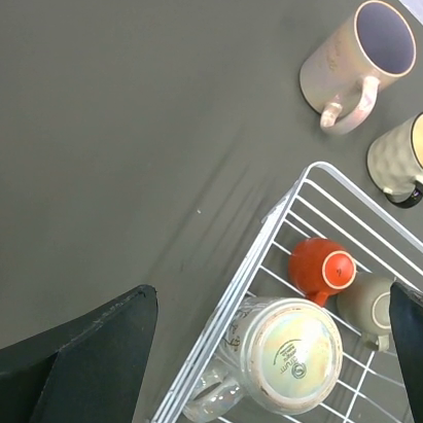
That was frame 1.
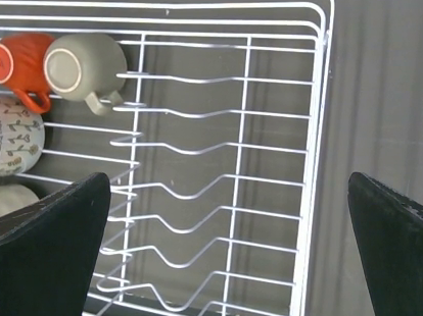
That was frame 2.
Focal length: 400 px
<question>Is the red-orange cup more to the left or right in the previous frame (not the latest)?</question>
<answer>right</answer>
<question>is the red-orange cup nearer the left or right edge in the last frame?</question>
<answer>left</answer>
